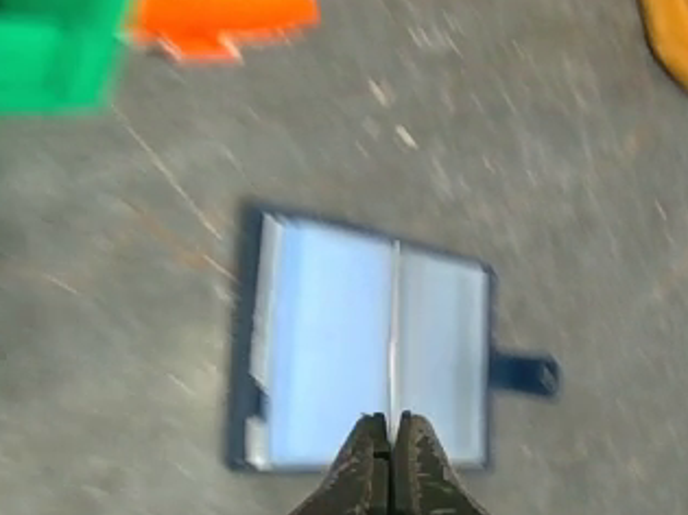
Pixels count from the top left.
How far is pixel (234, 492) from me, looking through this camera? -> Roughly 31.8 centimeters.
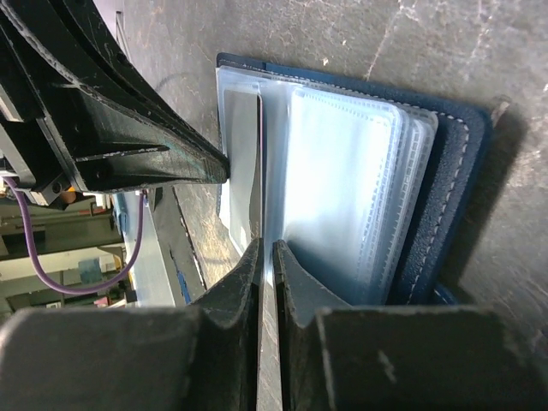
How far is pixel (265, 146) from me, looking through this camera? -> Roughly 14.8 centimeters.
